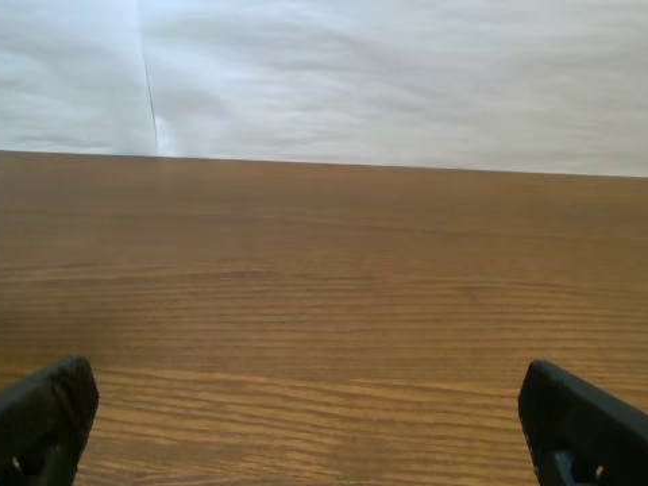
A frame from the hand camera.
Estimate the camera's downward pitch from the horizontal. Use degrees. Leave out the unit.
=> 33
